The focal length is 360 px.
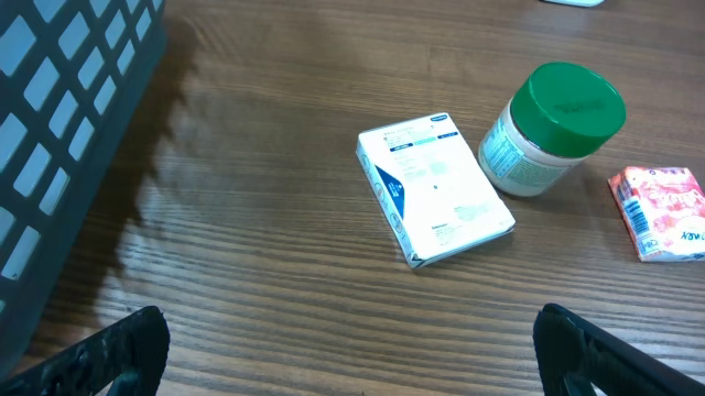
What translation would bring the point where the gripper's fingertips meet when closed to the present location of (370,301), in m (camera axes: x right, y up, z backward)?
(0.013, -0.036, -0.147)

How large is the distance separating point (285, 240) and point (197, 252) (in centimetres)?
6.0

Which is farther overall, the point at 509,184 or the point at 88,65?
the point at 509,184

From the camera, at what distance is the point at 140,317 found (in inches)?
3.28

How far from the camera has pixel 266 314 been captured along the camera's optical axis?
0.231m

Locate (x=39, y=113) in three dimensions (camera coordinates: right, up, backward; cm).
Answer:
(-15.5, 4.2, -17.5)

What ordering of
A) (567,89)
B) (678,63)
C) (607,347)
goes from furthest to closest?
(678,63)
(567,89)
(607,347)

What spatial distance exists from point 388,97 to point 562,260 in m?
0.199

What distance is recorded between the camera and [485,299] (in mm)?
251

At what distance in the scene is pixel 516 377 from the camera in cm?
22.9

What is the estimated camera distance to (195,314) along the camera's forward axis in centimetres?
22.7

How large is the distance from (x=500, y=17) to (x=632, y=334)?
0.346 meters

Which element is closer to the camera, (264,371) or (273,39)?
(264,371)

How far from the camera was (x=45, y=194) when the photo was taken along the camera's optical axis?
191mm

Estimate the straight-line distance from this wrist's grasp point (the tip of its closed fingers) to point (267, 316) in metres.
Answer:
0.152

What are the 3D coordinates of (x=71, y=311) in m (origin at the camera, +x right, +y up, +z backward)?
(-0.175, -0.070, -0.220)

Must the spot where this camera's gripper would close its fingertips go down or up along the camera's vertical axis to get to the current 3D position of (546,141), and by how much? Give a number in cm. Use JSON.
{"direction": "up", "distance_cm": 7.1}

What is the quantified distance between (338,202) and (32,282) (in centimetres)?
18.9

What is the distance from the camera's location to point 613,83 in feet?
1.230

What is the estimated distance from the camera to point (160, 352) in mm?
91

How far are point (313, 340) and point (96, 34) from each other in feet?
0.749

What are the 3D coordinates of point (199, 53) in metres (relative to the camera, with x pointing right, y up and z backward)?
(-0.143, 0.136, -0.332)

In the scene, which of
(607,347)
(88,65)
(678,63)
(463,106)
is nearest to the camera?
(607,347)

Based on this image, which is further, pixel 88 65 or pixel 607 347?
pixel 88 65

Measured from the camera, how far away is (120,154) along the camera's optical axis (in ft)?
0.898

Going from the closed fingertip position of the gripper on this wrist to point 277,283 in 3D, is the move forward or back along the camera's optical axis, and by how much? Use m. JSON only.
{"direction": "forward", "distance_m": 0.146}

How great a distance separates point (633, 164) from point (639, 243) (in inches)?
3.47
